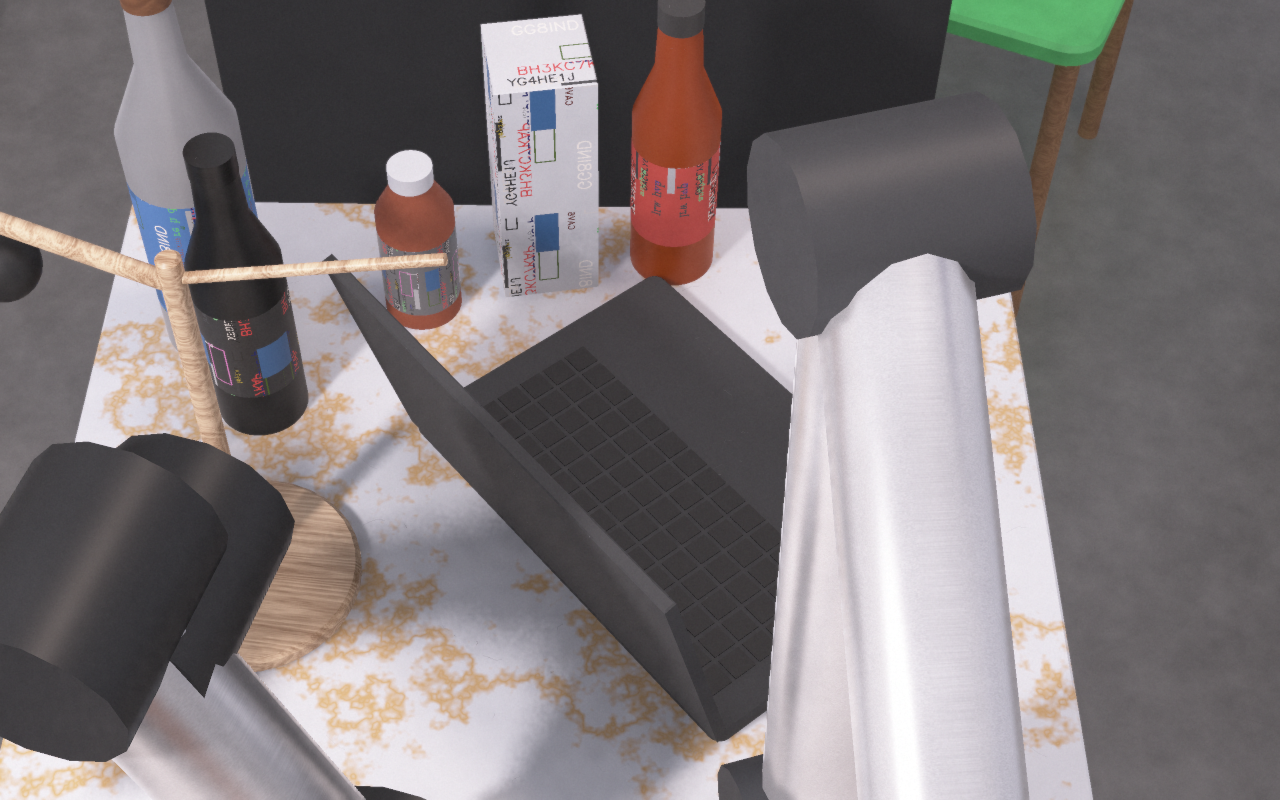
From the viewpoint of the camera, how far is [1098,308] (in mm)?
2496

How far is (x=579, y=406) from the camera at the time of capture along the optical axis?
1266 millimetres

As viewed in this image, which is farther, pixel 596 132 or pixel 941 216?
pixel 596 132

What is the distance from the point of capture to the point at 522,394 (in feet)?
4.171

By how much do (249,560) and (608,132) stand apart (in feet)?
3.423

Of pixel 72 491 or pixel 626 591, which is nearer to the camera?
pixel 72 491

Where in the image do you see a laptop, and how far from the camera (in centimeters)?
(639, 467), 123.5 centimeters

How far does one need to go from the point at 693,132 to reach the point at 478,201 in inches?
25.73

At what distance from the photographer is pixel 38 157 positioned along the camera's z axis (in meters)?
2.646

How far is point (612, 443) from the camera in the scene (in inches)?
49.12

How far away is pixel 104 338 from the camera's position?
4.312 ft

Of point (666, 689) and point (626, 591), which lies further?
point (666, 689)

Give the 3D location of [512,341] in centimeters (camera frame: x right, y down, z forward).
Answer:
(-8.9, -4.1, 131.8)

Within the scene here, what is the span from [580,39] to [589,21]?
0.474m

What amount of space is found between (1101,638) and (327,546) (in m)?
1.236

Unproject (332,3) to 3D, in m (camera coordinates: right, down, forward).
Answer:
(-0.272, -0.351, 1.678)

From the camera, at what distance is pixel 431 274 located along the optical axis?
1283 mm

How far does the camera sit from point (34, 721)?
0.755m
